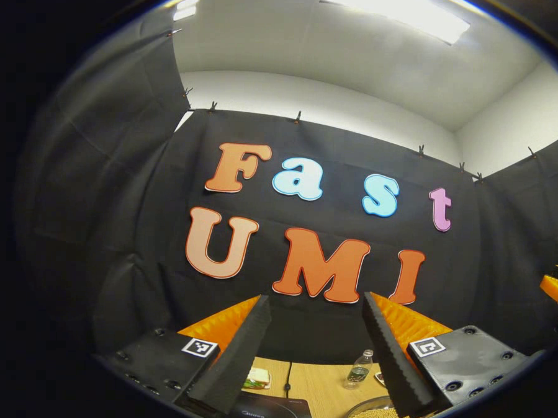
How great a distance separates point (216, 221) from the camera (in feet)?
2.088

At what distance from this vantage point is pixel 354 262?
0.575m

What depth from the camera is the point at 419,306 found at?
1.538 feet

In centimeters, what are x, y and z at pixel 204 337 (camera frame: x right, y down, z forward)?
(-3.9, 6.8, 7.0)

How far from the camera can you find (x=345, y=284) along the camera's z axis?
21.69 inches

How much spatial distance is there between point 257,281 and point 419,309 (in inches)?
22.54

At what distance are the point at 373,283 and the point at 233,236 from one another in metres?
0.488

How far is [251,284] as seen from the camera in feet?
1.872

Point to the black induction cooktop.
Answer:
(272, 413)

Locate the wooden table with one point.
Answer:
[323, 387]

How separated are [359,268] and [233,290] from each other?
41.4 cm

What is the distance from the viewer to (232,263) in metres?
0.589

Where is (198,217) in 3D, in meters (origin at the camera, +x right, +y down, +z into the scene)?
(-0.278, 0.032, 0.638)

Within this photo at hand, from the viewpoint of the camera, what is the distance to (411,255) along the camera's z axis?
550 mm

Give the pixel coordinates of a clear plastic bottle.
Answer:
(358, 368)

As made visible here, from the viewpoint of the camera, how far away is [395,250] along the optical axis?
572 mm
